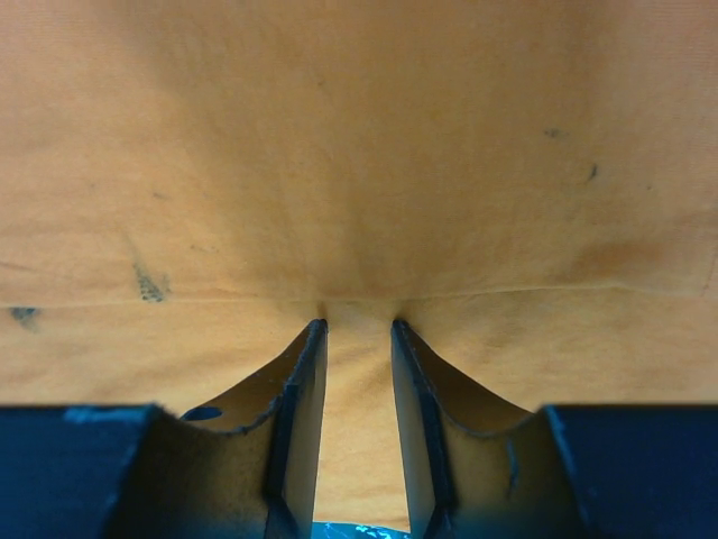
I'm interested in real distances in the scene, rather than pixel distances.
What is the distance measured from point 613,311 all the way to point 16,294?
213 millimetres

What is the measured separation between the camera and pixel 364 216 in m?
0.122

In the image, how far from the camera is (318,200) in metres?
0.122

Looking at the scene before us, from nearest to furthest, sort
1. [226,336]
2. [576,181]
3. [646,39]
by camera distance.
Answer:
[646,39] < [576,181] < [226,336]

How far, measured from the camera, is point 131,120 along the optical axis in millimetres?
115

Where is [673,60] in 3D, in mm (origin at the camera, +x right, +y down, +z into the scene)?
(63, -43, 88)

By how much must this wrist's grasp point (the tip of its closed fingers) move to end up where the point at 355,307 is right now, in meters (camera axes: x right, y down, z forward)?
(-0.001, -0.009, -0.004)

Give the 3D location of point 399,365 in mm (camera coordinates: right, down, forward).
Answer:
(10, 26, 124)

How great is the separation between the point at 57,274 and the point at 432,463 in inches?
6.06

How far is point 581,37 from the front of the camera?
0.289ft

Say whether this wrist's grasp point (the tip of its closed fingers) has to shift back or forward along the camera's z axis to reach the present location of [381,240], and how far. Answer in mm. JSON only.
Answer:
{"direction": "back", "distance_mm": 22}

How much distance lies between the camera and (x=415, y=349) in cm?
11.4

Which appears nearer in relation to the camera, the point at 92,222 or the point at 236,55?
the point at 236,55

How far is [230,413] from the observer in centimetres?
7.4

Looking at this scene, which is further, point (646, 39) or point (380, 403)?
point (380, 403)

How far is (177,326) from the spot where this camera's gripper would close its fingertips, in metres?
0.071

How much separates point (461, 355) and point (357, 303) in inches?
1.60

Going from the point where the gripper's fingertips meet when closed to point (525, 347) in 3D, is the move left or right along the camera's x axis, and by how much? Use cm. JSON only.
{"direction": "right", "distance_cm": 5.5}

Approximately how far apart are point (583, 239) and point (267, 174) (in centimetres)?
8.6

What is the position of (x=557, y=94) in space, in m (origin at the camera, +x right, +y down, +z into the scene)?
(0.042, -0.039, 0.096)

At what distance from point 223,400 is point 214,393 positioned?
0.390 ft

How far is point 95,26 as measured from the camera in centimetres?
10.2

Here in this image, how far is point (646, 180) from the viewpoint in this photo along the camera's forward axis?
10.4 cm

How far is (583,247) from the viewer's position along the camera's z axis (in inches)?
4.63

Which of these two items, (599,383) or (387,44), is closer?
(387,44)

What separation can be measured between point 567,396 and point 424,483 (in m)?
0.100

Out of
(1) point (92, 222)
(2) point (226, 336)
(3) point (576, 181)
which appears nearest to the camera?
(3) point (576, 181)
